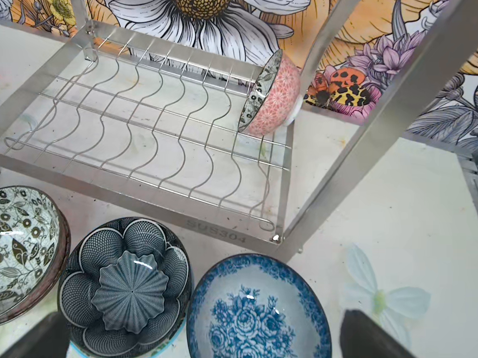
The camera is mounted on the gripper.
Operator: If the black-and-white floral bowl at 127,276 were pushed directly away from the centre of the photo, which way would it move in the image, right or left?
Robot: Left.
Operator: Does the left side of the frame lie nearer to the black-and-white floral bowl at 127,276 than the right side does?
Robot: Yes.
